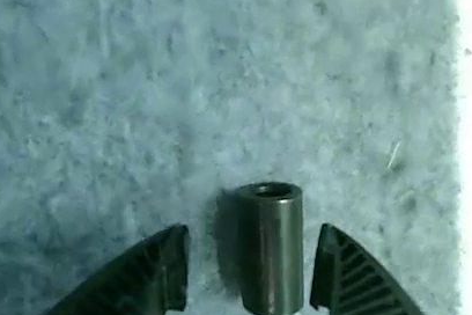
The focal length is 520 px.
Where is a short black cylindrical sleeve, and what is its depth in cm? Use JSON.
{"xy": [273, 250], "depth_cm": 14.3}
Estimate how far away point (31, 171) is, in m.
0.138
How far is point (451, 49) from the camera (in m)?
0.166
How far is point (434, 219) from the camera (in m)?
0.175
